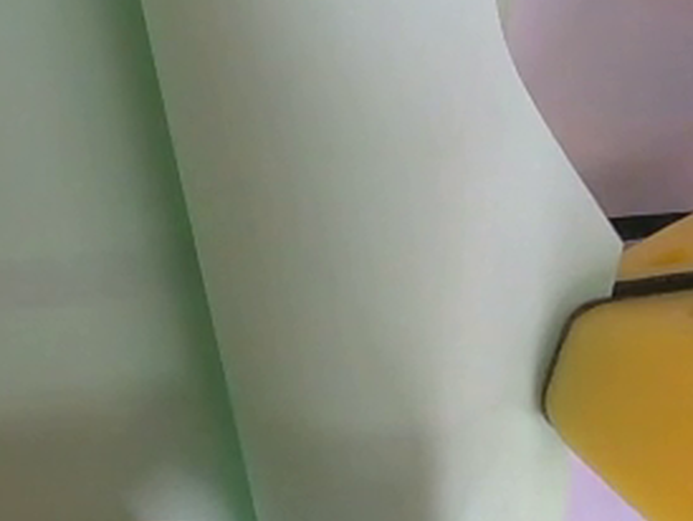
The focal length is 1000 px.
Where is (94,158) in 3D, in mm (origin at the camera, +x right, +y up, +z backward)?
(-22, 9, -87)

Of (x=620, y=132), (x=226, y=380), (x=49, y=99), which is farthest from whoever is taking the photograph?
(x=620, y=132)

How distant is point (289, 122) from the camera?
87 mm

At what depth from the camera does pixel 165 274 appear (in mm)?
95

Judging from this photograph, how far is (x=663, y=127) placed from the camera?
0.551 ft

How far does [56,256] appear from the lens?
8.6 centimetres

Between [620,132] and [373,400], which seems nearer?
[373,400]

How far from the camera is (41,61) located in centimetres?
8.2

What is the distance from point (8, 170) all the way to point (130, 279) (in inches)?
0.64

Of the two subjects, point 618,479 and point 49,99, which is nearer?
point 49,99

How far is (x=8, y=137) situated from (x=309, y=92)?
0.083ft

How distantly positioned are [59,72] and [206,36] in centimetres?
1.3

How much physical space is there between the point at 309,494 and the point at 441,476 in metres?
0.014

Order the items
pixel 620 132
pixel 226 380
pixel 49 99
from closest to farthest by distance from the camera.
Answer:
pixel 49 99 → pixel 226 380 → pixel 620 132

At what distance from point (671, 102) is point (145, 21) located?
0.109 meters

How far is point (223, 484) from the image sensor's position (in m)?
0.106

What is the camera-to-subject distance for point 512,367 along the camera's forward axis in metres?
0.107

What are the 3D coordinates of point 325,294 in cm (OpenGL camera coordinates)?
(-0.2, -0.3, -9.4)

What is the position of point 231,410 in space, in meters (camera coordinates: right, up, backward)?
(-0.012, -0.016, -0.105)

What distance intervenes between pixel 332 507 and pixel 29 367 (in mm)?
34

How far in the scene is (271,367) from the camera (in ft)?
0.320

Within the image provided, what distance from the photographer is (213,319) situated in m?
0.100
